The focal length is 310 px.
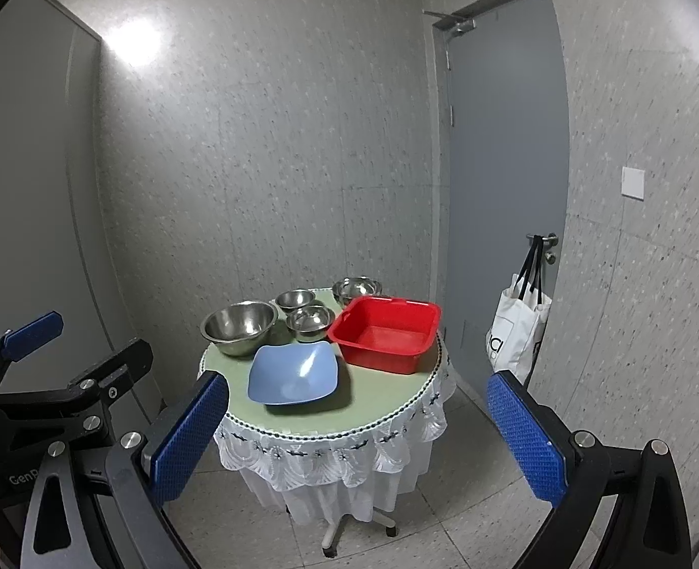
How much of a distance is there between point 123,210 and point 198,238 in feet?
1.445

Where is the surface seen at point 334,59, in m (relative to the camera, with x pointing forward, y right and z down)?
(1.306, -0.084, -1.158)

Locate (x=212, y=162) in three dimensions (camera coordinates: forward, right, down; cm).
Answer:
(130.4, -65.2, -58.3)

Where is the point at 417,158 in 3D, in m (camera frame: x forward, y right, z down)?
(1.677, 0.391, -0.730)

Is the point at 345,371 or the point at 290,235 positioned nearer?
the point at 345,371

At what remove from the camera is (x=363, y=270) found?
1.789 m

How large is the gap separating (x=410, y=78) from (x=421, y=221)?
87.8 cm

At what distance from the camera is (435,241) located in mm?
1904

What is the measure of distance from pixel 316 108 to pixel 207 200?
2.308ft

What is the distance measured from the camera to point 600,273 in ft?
2.727

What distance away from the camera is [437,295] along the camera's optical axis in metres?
2.026

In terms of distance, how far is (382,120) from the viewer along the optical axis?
4.994 ft

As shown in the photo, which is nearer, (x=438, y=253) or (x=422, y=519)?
(x=422, y=519)

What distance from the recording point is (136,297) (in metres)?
1.378

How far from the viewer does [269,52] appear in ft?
3.896

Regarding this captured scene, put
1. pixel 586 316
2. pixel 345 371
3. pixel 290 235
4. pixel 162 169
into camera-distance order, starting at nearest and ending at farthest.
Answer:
pixel 345 371, pixel 586 316, pixel 162 169, pixel 290 235

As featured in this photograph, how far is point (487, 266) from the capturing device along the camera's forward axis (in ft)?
5.035

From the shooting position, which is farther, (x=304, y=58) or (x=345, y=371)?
(x=304, y=58)

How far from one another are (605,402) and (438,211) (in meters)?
1.422

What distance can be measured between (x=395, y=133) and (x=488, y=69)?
64.3 cm

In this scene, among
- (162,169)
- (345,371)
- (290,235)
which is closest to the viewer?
(345,371)

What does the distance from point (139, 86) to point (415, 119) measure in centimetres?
150.3

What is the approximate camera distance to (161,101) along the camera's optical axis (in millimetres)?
1099
